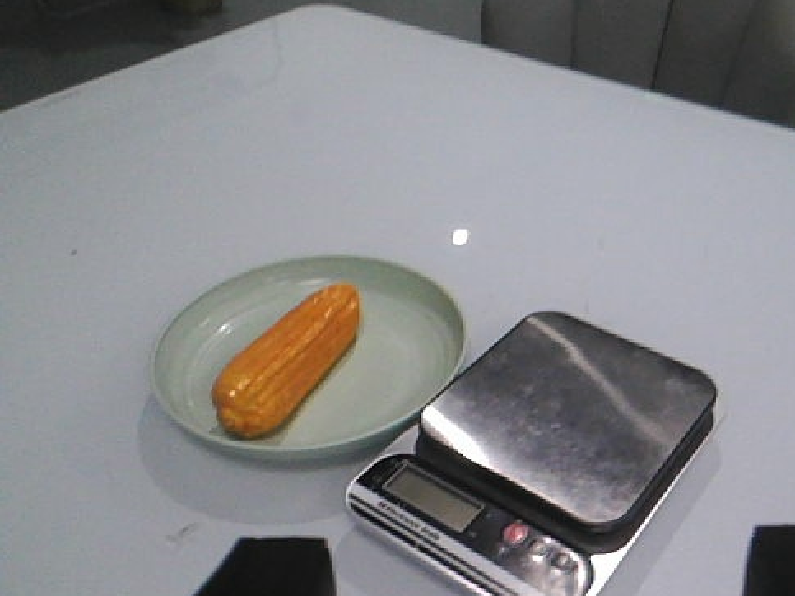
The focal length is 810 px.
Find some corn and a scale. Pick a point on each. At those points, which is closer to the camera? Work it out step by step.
Corn: at (270, 377), depth ≈ 47.3 cm
Scale: at (537, 468), depth ≈ 42.9 cm
Compare the depths: 42.9 < 47.3
Closer to the camera: scale
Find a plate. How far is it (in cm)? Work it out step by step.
Pixel: (405, 353)
Edges: (152, 376), (465, 339)
Apparent size = √((465 − 152)² + (376 − 339)²) = 315 px
Real size ≈ 19.3 cm
Depth = focal length × real size / apparent size = 810 × 19.3 / 315 = 49.6 cm
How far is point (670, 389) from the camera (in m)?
0.477
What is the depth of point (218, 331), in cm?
55.4
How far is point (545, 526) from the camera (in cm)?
41.6
